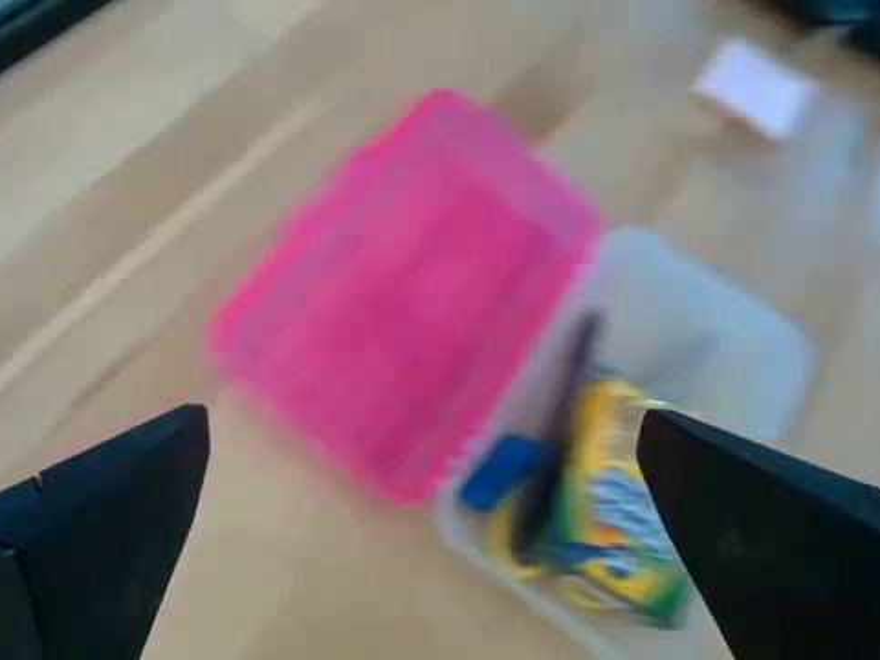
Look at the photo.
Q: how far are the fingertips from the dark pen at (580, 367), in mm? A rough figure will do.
Approximately 257 mm.

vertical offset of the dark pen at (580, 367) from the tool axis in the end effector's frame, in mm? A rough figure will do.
Down 78 mm.

